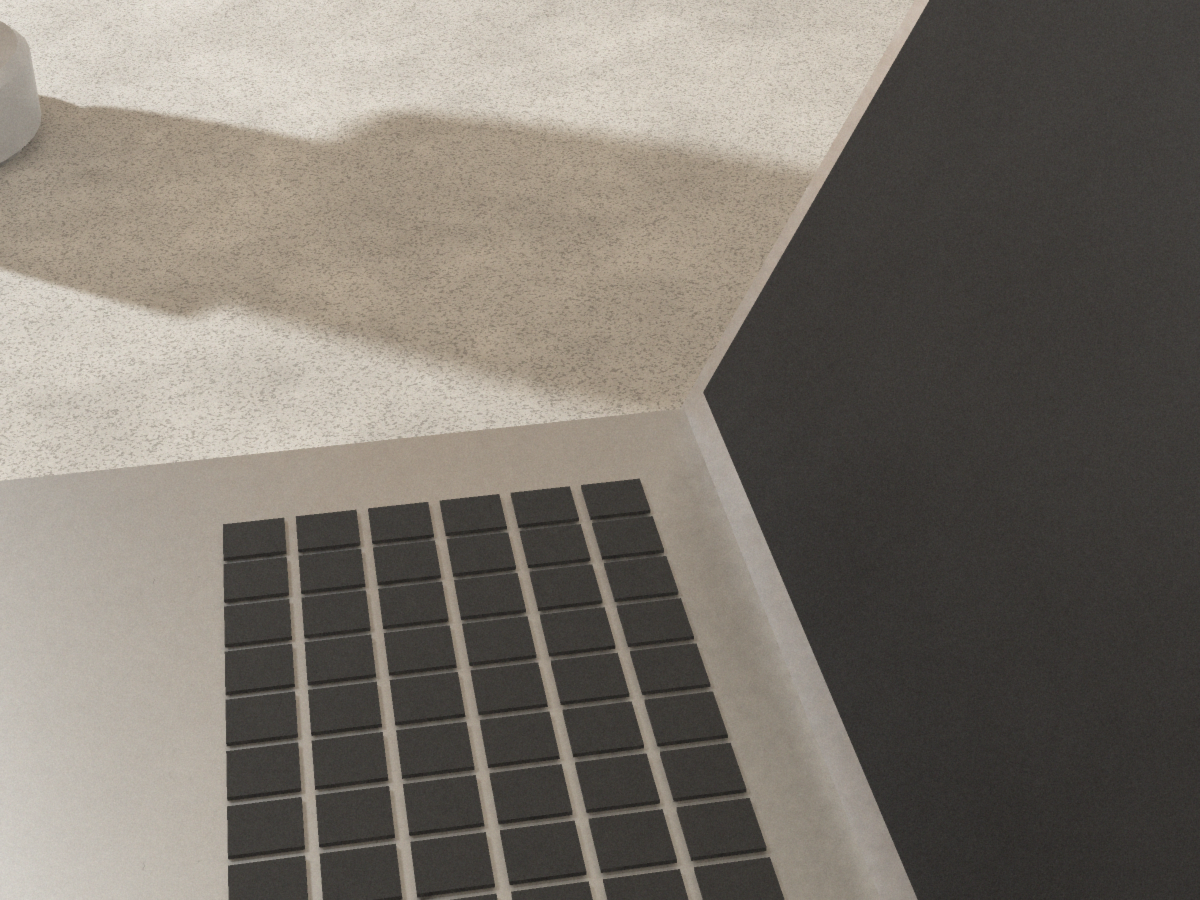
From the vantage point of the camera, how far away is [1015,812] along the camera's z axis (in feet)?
1.281

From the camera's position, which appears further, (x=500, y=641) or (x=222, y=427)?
(x=222, y=427)

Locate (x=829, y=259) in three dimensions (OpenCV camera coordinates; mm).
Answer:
(59, -49, 540)

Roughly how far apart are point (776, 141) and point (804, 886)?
420mm

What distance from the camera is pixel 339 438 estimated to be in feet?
2.002

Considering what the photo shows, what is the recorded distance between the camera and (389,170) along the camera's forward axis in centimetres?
77.8

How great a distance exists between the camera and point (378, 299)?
2.253 ft

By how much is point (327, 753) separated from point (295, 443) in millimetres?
161

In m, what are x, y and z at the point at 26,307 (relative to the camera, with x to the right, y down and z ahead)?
(-0.189, -0.047, 0.689)

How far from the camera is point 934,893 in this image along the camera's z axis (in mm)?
405

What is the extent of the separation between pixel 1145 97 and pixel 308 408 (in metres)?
0.286

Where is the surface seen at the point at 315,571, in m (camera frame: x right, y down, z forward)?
(-0.072, 0.031, 0.528)

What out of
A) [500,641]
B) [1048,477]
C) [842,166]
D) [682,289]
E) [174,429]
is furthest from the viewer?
[682,289]

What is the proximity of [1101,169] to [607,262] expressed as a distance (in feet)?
0.945

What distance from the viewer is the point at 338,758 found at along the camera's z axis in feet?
1.523

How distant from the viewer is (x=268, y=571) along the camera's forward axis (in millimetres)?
528

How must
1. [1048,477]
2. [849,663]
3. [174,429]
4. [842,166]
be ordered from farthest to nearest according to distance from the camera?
[174,429] → [842,166] → [849,663] → [1048,477]

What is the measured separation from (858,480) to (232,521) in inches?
6.68

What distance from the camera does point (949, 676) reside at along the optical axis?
42.6 cm

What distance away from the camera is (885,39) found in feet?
2.897

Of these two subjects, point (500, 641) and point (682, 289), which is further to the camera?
point (682, 289)

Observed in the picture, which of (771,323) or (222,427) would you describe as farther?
(222,427)

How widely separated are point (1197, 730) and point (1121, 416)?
73mm
